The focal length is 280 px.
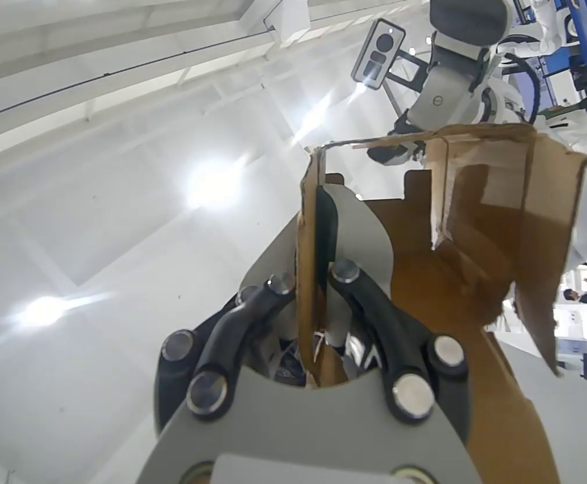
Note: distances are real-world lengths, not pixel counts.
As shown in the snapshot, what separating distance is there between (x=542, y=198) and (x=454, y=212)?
0.058 meters

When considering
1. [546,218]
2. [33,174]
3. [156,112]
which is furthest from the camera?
[156,112]

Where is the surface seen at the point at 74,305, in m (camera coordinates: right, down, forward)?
(-2.564, 0.756, 3.439)

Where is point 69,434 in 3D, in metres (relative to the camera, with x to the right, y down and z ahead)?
(-2.584, 2.246, 3.407)

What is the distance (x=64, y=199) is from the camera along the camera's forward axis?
336.3 cm

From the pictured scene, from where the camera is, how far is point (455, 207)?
0.147m

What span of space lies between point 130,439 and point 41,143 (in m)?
3.749

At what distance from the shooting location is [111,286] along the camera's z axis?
3.589m

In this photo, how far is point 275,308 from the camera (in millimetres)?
85

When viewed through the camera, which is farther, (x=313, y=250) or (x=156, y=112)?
(x=156, y=112)

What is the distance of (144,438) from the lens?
3.712m

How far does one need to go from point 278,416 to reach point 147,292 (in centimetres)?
415.8

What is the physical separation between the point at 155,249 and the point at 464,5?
409.6 cm

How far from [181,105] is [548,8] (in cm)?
409.7

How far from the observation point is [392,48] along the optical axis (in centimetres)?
26.0

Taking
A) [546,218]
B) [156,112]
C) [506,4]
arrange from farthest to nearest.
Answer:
[156,112]
[506,4]
[546,218]

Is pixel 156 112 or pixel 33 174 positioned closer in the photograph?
pixel 33 174

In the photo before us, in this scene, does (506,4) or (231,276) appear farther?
(231,276)

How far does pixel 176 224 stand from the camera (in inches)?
153.12

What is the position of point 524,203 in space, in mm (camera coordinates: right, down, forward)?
(92, -15, 101)

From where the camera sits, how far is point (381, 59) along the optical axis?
26.9 centimetres

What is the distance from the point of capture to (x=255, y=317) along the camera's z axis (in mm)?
81

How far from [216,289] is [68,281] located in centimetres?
177.2
